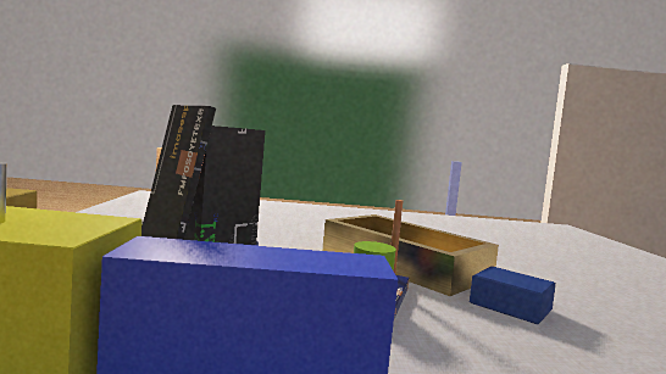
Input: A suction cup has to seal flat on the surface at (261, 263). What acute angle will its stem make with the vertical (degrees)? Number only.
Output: 1
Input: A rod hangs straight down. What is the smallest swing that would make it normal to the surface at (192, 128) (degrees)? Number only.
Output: 79
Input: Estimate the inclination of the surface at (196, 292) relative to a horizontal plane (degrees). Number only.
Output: 90
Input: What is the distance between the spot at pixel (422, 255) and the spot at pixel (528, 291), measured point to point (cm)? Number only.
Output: 9
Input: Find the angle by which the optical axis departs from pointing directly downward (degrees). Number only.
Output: 83
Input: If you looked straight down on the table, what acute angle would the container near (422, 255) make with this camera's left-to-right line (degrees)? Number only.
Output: 44
